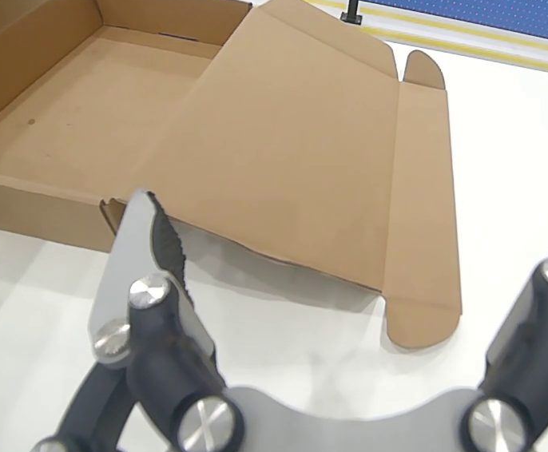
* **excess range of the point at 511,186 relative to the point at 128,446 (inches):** 4.4
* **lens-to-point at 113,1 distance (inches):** 19.5
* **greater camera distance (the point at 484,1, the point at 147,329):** point at 484,1
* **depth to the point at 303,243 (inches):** 11.7
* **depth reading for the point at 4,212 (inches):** 12.6
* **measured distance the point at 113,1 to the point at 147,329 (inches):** 21.4
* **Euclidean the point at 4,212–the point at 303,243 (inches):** 8.8
